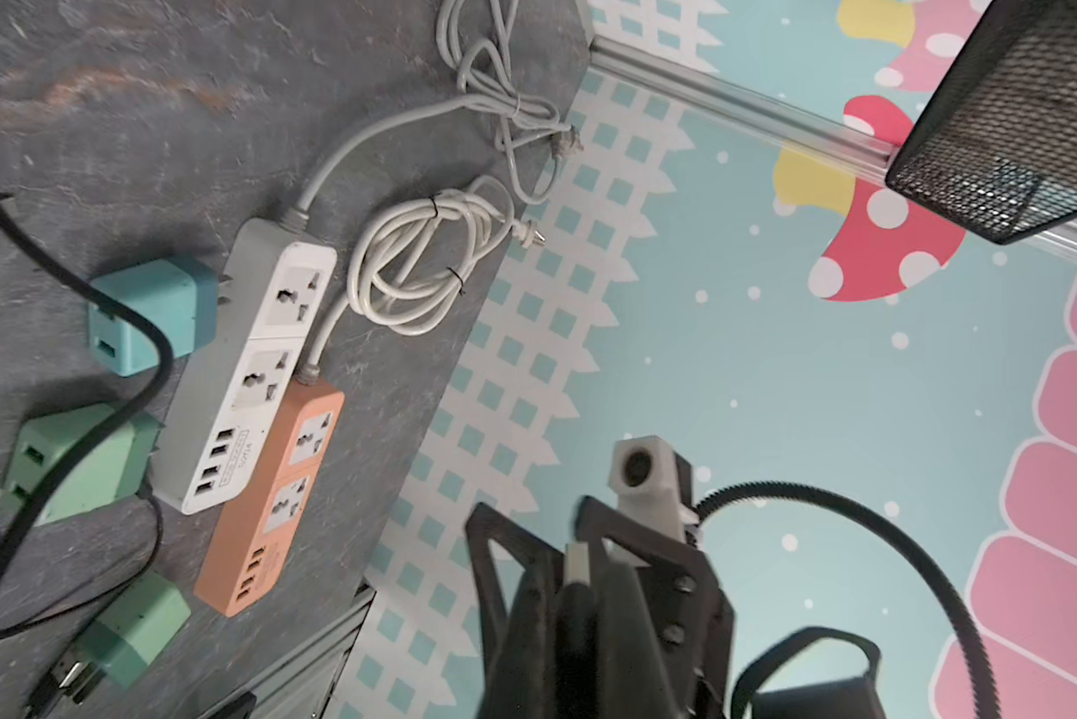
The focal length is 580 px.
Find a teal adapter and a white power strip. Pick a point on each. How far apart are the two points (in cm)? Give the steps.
Teal adapter: pixel (168, 289), depth ≈ 26.4 cm
White power strip: pixel (277, 271), depth ≈ 31.7 cm
Gap across the image ≈ 2.5 cm
Depth gap = 31.7 - 26.4 = 5.3 cm
Total distance = √(gap across the image² + depth gap²) = √(2.5² + 5.3²) = 5.9 cm
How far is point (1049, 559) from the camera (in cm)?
62.1
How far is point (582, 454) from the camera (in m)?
0.727
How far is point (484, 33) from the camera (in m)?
0.477
